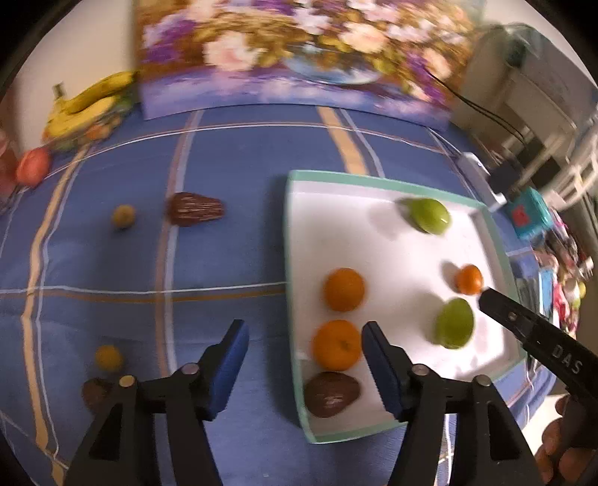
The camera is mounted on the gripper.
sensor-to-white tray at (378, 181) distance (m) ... 0.226
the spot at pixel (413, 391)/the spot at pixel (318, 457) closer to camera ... spot at pixel (413, 391)
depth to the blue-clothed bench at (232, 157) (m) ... 0.238
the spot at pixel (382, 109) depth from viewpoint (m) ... 0.334
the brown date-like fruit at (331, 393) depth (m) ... 0.139
